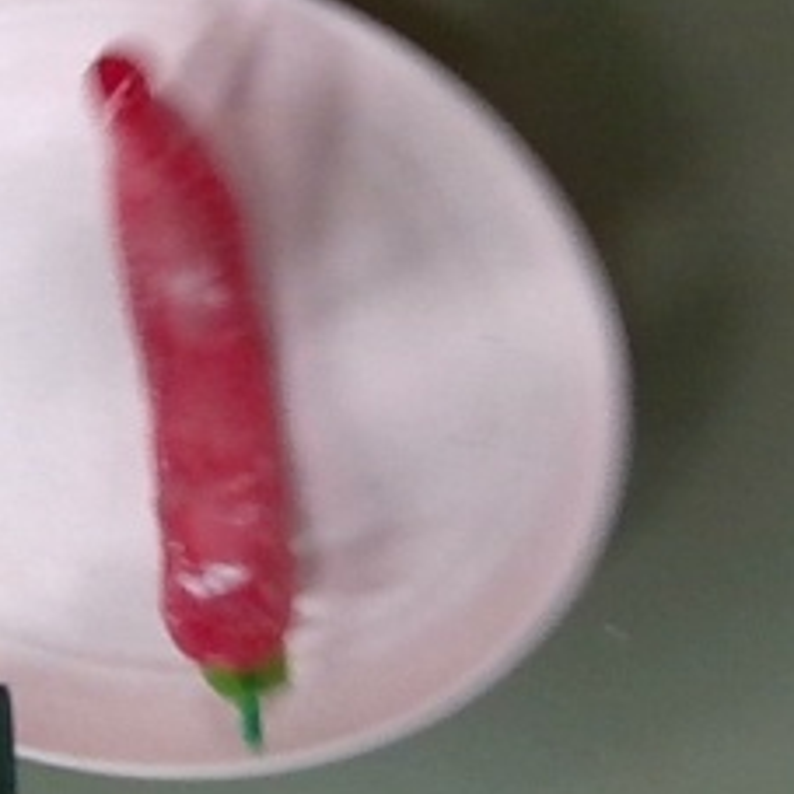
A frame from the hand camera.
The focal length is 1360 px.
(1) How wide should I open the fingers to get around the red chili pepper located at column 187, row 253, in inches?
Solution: roughly 1.0 in
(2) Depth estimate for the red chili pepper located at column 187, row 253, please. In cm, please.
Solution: roughly 27.0 cm
